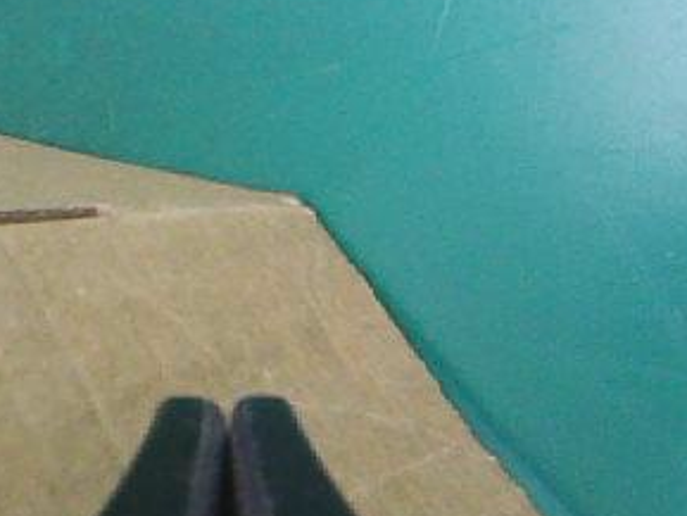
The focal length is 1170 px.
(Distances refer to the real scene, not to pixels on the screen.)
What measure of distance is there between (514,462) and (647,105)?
6.8 centimetres

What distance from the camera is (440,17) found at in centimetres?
21.5

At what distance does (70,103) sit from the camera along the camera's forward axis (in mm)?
257

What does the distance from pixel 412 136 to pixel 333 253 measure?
27mm

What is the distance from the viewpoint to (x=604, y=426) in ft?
0.697

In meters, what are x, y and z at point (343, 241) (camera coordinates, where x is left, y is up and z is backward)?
(0.000, 0.003, -0.231)

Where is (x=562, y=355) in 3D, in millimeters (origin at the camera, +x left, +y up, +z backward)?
(-38, -17, -214)

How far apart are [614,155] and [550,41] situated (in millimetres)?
22

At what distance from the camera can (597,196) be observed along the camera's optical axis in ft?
0.682

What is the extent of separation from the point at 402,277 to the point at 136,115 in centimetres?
6.9

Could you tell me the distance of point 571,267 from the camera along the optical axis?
21.1cm

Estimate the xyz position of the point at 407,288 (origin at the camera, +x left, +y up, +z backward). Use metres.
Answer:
(-0.012, -0.006, -0.226)

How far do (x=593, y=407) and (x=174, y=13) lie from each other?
113 millimetres

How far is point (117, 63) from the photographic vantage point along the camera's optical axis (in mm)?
249

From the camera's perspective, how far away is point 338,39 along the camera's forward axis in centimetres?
22.5

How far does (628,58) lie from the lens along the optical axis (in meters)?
0.201

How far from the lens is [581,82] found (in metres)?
0.206

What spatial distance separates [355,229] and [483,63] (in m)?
0.041
